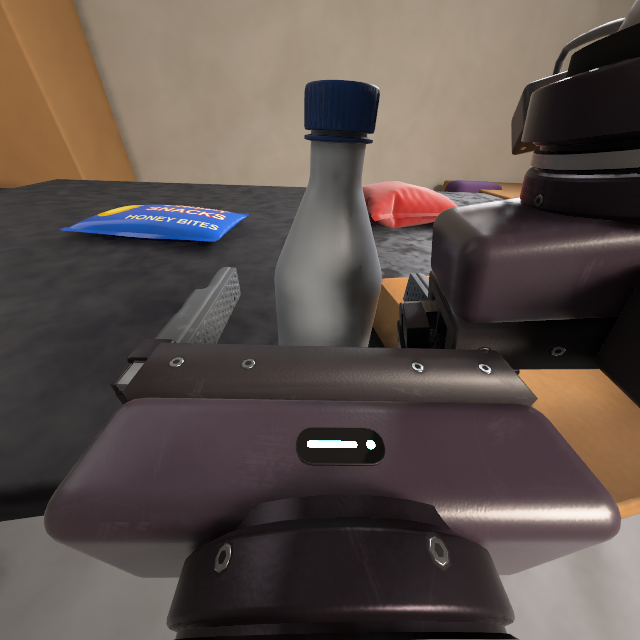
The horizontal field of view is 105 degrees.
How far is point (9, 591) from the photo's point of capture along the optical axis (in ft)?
1.948

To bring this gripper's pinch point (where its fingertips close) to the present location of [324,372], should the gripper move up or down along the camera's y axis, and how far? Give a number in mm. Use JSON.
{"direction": "down", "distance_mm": 39}

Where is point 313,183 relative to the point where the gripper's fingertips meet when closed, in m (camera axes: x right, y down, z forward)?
(-0.005, -0.042, -0.044)

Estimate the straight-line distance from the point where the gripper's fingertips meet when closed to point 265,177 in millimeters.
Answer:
1846

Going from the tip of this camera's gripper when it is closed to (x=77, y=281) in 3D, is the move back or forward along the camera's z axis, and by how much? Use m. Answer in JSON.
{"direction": "forward", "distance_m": 0.187}

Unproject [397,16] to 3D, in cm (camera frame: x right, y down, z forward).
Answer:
(42.2, -165.4, 132.6)

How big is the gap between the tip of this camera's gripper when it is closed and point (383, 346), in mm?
139

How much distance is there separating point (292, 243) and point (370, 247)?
0.042 meters

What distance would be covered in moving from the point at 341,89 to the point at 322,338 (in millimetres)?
111

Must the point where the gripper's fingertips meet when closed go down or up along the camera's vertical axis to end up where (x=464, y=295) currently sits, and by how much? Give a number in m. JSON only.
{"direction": "down", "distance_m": 0.017}

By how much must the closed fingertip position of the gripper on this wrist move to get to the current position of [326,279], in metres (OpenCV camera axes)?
(0.001, 0.003, -0.038)

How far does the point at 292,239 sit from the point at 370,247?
4.2cm

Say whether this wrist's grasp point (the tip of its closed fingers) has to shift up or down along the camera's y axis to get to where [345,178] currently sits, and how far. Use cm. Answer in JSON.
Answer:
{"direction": "up", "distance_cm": 4.1}

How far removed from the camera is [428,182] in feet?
6.096

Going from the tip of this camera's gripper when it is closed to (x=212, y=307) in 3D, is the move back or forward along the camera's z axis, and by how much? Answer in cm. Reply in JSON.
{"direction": "back", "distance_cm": 4.3}

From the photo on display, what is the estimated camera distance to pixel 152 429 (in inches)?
2.12

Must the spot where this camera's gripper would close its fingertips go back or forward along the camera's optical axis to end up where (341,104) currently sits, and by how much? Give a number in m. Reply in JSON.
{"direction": "back", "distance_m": 0.067}

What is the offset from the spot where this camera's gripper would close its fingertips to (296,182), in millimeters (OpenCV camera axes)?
(-170, -955, 1572)

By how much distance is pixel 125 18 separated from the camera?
1.203m

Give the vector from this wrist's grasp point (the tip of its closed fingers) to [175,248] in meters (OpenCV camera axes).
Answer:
(-0.277, -0.112, 0.301)
